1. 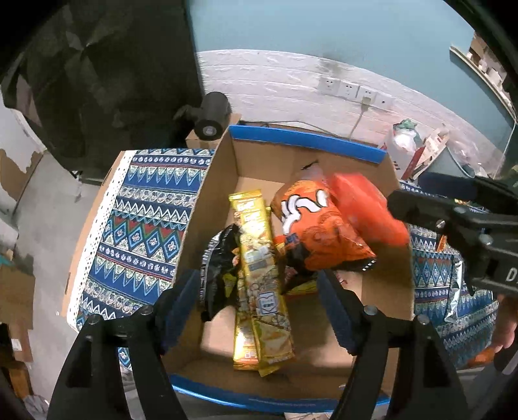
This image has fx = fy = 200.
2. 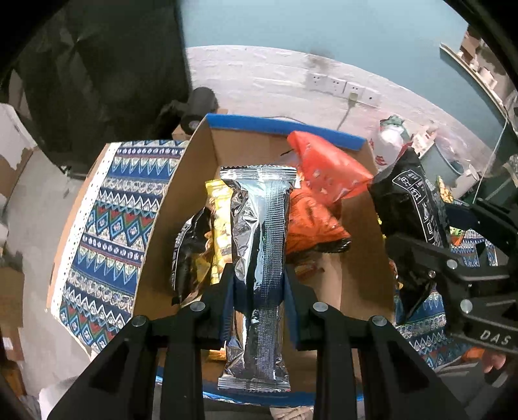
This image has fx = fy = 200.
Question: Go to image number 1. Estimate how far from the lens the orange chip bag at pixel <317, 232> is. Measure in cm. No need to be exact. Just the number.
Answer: 17

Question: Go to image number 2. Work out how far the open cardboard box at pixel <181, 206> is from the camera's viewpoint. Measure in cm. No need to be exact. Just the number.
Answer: 22

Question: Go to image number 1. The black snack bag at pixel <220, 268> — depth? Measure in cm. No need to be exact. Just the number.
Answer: 19

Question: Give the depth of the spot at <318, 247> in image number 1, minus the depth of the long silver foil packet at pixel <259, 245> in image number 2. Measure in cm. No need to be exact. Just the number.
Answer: 7

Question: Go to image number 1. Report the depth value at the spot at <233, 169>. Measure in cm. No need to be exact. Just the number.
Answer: 30

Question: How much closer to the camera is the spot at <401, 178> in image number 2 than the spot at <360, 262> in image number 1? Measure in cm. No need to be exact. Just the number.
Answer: 5

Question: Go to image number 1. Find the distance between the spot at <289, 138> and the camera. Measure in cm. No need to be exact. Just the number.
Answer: 24

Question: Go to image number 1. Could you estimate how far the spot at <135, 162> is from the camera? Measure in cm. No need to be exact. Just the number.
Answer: 35

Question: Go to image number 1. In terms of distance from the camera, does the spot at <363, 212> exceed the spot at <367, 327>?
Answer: yes

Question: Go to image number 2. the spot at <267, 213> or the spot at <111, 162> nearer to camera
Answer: spot at <267, 213>

